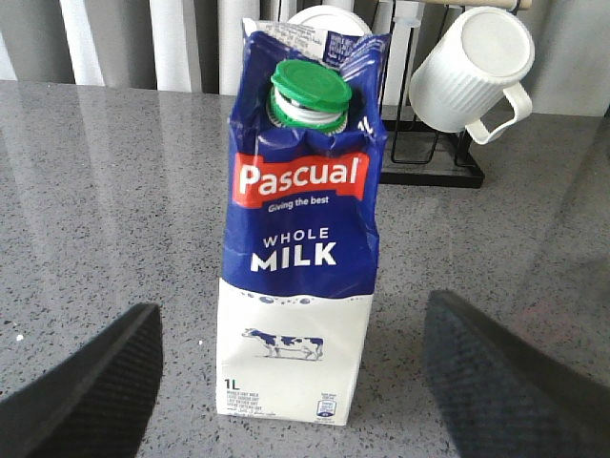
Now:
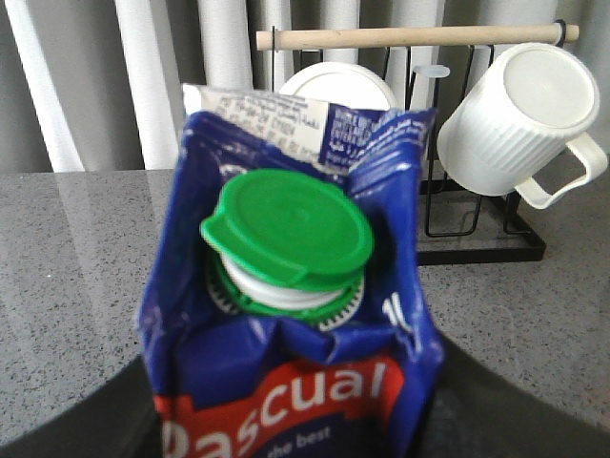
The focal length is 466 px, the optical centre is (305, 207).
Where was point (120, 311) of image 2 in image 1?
[143, 194]
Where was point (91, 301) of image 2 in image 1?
[119, 184]
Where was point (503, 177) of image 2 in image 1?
[455, 116]
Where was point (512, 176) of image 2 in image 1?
[462, 115]
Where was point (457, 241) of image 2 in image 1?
[416, 169]
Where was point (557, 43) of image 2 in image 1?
[512, 10]
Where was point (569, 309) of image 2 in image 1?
[491, 222]
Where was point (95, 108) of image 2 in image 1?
[118, 29]
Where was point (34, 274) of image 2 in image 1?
[71, 162]
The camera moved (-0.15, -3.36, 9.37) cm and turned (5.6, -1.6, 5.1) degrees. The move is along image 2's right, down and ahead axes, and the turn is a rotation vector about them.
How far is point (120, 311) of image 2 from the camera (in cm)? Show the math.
In image 1: (143, 194)
Lens distortion: small
With the camera's turn undone = (143, 194) rotated by (-5.6, 1.6, -5.1) degrees = (158, 253)
Shift in y = 253 - 311 = -58 px
Pixels from centre = 253 - 207 = 46 px
Depth = (focal length * move down - pixels from centre * move ahead) / shift = (466 * (-3.36) - 46 * 9.37) / (-58) = (-1565.76 - 431.02) / (-58) = -1996.78 / (-58) = 34.4 cm
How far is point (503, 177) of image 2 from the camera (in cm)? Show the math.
In image 1: (455, 116)
Lens distortion: small
With the camera's turn undone = (455, 116) rotated by (-5.6, 1.6, -5.1) degrees = (460, 148)
Shift in x = 460 - 503 = -43 px
Pixels from centre = 460 - 305 = 155 px
Depth = (focal length * move right - pixels from centre * move ahead) / shift = (466 * (-0.15) - 155 * 9.37) / (-43) = (-69.9 - 1452.35) / (-43) = -1522.25 / (-43) = 35.4 cm
